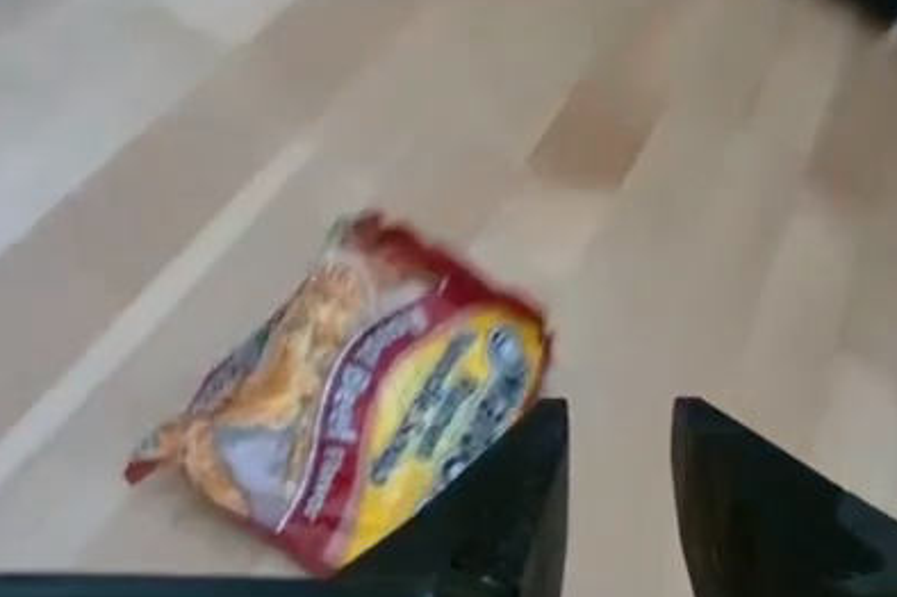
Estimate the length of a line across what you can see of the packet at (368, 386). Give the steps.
Real size ≈ 12.2 cm
Edges: (249, 520), (472, 271)
Apparent size = √((472 - 249)² + (520 - 271)²) = 334 px
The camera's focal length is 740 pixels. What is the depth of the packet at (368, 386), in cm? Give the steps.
Depth = focal length × real size / apparent size = 740 × 12.2 / 334 = 27.0 cm
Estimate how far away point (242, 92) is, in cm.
33.5
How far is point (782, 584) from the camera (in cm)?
6.6
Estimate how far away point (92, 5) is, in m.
0.328
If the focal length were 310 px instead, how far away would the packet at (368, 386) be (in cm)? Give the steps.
Depth = focal length × real size / apparent size = 310 × 12.2 / 334 = 11.3 cm
